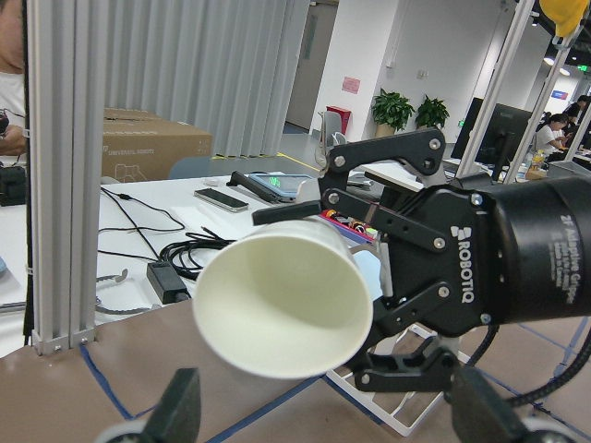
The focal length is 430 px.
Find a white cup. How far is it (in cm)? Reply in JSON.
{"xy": [282, 304], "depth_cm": 23.7}
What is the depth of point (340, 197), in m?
0.23
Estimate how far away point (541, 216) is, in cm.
21.5
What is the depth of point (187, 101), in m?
3.87
